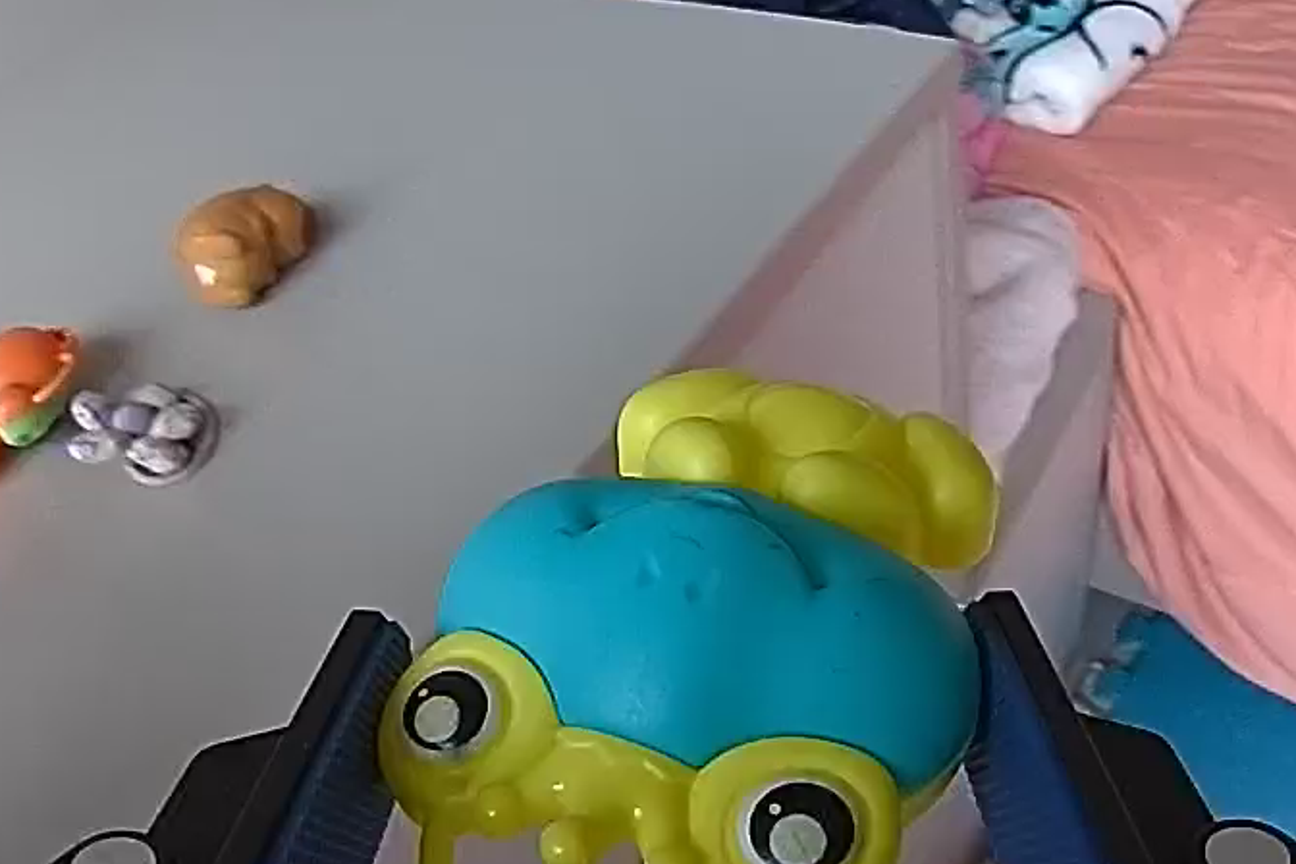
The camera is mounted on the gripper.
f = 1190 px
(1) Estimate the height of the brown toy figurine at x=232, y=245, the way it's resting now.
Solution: Approx. 1 in.
